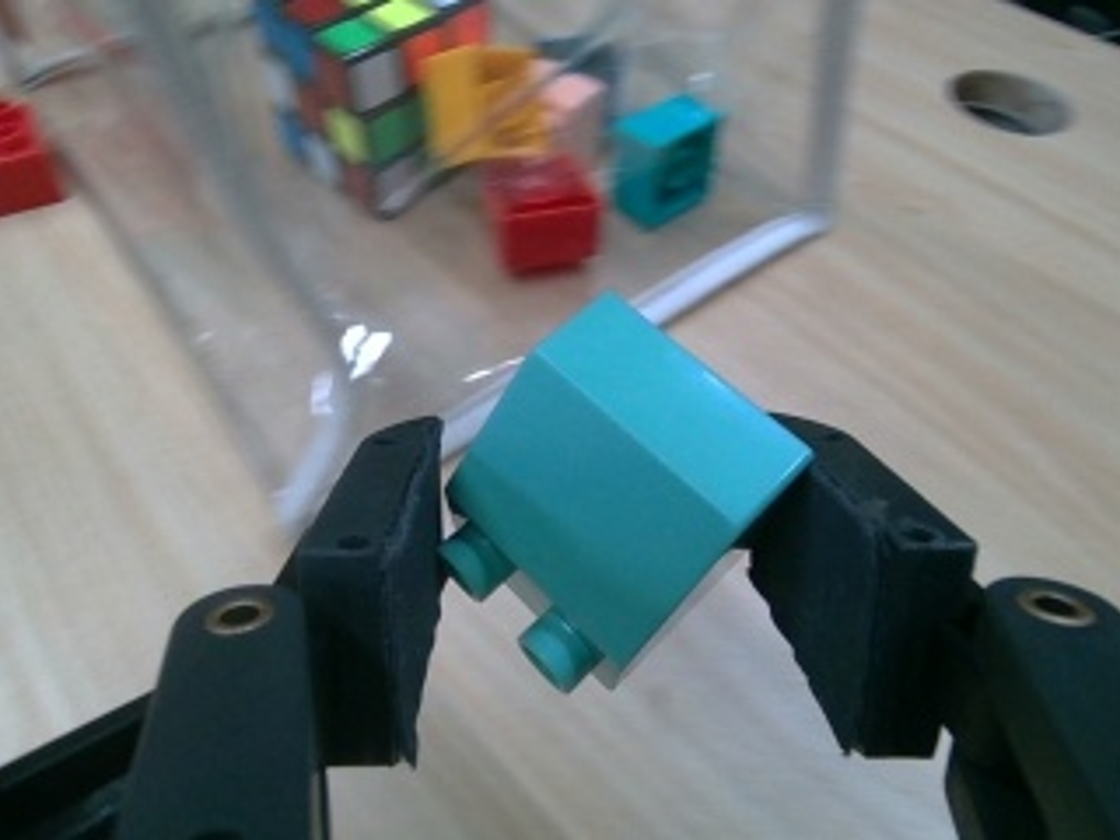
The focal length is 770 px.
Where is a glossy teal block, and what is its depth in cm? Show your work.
Location: (628, 463)
Opposite edges: (498, 406), (698, 582)
Size in the image = √((698 - 498)² + (582 - 406)²) = 266 px
Physical size ≈ 3.0 cm
Distance = focal length × physical size / size in the image = 770 × 3.0 / 266 = 8.7 cm
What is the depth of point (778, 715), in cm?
16.4
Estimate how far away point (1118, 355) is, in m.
0.233
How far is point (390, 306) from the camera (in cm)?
23.2
